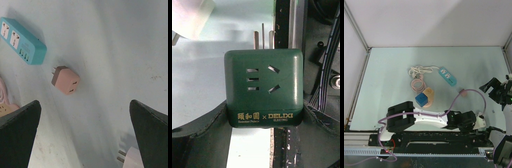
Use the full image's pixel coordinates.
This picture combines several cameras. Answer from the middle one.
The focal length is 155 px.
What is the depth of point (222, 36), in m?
0.16
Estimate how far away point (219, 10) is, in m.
0.15
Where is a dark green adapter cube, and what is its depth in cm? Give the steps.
Pixel: (263, 87)
Edges: (263, 49), (265, 127)
Apparent size = sqrt((265 - 263)^2 + (127 - 49)^2) = 78 px
Real size ≈ 5.5 cm
Depth = focal length * real size / apparent size = 155 * 5.5 / 78 = 10.9 cm
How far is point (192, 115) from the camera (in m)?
0.17
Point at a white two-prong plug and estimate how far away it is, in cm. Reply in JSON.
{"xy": [181, 12], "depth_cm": 13.2}
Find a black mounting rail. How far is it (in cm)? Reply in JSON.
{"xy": [281, 24], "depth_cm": 15.6}
